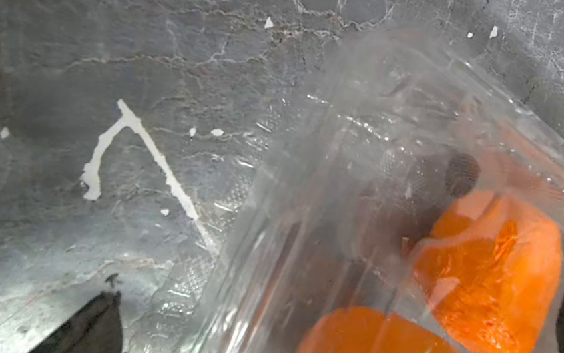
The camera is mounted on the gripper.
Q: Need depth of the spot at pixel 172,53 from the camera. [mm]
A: around 124 millimeters
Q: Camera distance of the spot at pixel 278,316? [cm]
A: around 17.1 centimeters
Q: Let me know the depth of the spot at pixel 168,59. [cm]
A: around 12.4 centimeters
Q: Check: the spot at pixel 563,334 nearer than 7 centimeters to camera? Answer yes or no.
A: no
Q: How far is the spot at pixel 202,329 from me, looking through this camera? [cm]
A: around 15.8 centimeters
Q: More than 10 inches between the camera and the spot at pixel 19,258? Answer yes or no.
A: no
